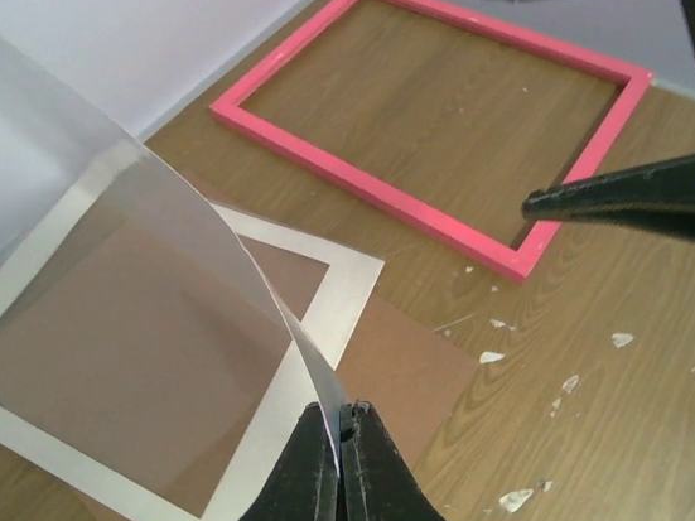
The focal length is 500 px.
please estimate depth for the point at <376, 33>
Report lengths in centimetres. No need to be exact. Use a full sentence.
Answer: The distance between the lens and the point at <376, 33> is 70 centimetres.
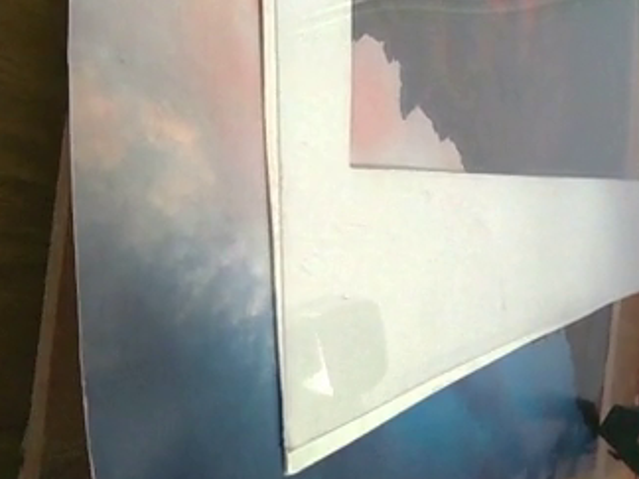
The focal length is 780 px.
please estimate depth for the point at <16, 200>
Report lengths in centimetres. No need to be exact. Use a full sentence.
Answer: The distance between the lens and the point at <16, 200> is 9 centimetres.
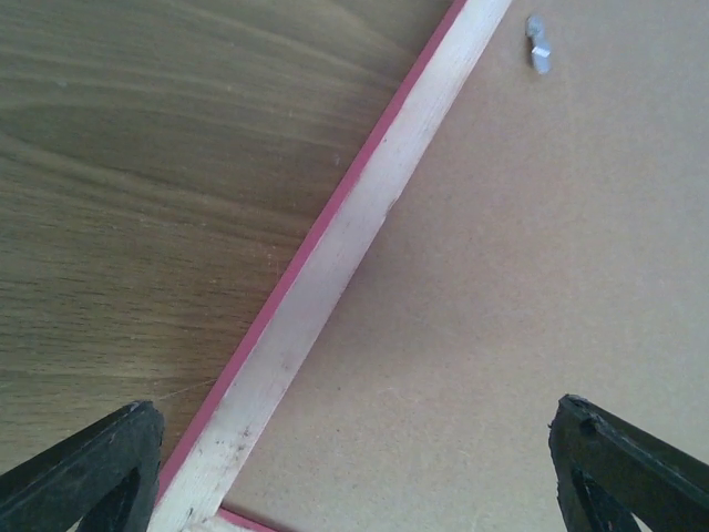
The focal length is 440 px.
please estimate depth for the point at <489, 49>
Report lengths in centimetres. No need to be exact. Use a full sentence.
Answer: The distance between the lens and the point at <489, 49> is 17 centimetres.
